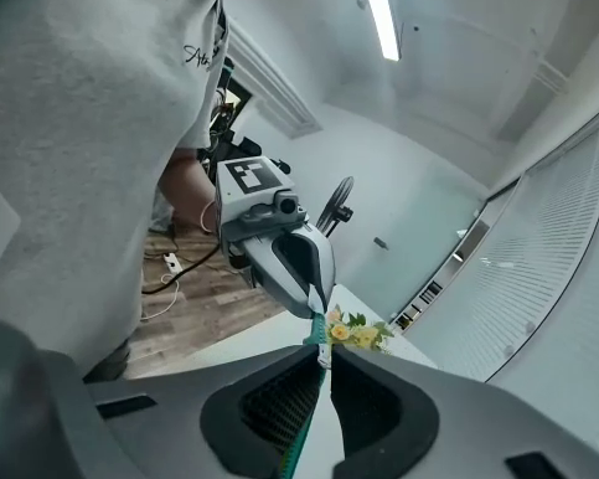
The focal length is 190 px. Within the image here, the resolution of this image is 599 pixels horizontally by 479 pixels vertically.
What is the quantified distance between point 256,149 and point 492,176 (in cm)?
320.6

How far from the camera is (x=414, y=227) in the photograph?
2.174 meters

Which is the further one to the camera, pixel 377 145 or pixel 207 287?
pixel 377 145

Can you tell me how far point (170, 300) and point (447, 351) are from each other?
1729 millimetres

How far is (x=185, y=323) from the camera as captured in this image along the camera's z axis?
1.120 meters

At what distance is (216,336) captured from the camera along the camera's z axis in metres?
1.152

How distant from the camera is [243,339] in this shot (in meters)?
0.327

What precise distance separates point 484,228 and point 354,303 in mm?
2337

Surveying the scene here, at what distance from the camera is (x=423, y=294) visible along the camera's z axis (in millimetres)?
2061

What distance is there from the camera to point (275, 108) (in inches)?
109.92

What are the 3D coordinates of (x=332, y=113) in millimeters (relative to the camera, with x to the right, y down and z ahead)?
(532, -2238, 2973)

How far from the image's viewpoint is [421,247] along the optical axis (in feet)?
6.936

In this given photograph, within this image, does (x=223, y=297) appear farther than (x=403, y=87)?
No

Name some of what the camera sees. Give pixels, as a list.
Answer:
- teal zipper band (289,470)

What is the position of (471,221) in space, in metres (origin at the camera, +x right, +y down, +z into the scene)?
(2.163, -0.270, 1.799)

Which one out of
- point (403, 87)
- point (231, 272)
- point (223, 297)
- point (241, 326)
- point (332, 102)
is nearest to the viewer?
point (241, 326)

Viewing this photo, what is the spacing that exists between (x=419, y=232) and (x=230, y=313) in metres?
2.339

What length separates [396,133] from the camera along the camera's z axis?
240.7cm
